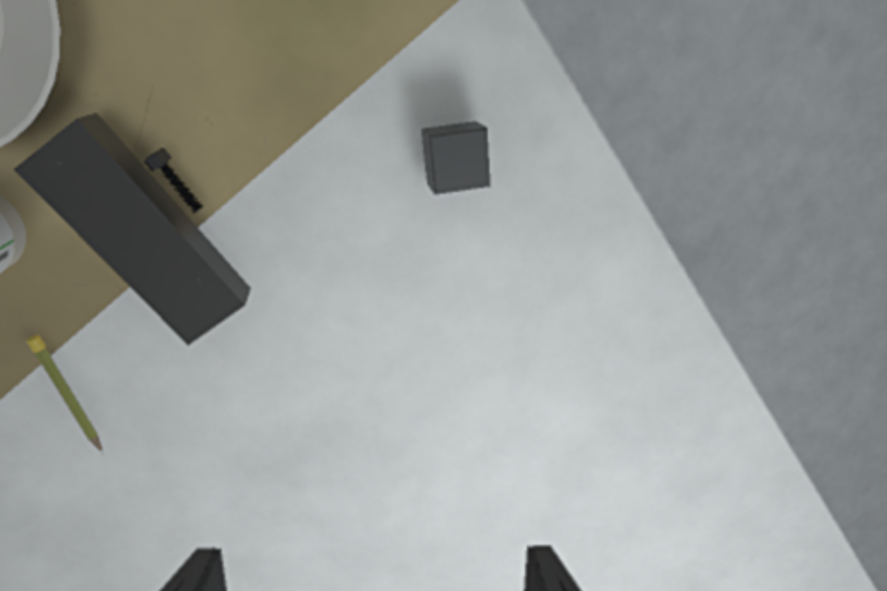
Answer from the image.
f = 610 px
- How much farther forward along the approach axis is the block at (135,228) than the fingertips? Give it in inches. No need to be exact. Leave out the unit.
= 8
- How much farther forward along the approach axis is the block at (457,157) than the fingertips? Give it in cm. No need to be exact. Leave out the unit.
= 22
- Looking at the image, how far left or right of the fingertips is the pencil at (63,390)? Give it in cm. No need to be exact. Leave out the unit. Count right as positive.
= -21
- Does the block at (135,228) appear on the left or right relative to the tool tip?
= left
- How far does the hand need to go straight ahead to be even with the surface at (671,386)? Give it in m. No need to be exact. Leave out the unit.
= 0.29
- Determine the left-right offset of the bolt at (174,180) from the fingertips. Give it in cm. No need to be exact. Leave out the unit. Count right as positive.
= -12
